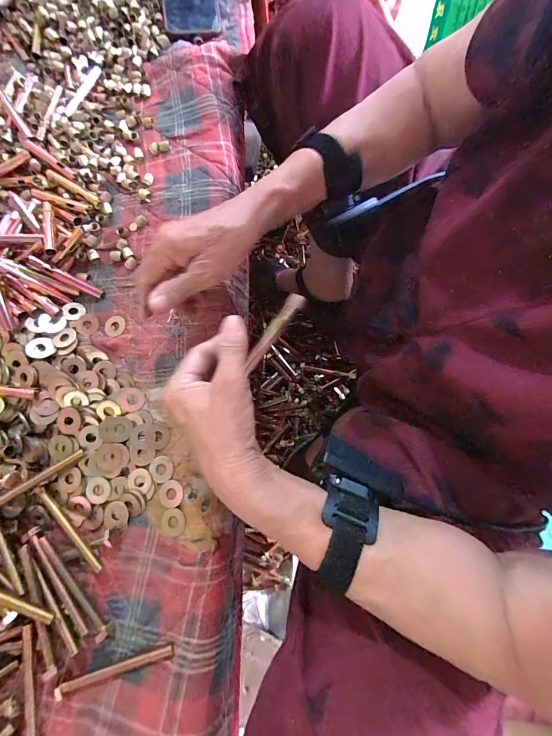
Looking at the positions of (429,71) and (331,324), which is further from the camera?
(331,324)

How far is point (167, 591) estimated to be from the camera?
32.9 centimetres

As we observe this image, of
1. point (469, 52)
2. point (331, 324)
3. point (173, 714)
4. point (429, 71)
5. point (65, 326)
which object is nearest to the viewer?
point (469, 52)

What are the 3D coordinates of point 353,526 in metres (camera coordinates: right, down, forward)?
(0.049, 0.100, 0.238)

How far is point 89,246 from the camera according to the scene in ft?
1.222

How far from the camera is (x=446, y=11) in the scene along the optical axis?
489mm

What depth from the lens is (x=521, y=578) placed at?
226mm

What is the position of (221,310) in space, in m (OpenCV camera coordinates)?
(-0.063, -0.069, 0.368)

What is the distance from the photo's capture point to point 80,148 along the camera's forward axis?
0.376 metres

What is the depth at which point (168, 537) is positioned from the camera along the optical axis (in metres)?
0.335

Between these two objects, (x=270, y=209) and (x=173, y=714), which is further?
(x=173, y=714)

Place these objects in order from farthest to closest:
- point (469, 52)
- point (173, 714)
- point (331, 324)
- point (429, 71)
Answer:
point (331, 324), point (173, 714), point (429, 71), point (469, 52)

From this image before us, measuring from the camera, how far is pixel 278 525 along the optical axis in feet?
0.761

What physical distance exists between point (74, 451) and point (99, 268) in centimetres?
20.5

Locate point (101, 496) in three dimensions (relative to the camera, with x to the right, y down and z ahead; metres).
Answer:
(-0.176, 0.122, 0.340)

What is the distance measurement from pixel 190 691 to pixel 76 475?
0.209 meters

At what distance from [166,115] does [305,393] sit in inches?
20.25

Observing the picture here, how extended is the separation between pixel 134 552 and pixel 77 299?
0.272 m

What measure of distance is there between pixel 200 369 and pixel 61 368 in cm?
17.8

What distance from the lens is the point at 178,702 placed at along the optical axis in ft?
1.019

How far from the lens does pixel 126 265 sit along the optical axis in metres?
0.364

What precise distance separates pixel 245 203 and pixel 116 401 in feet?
0.768

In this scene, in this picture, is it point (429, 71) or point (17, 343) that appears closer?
point (429, 71)
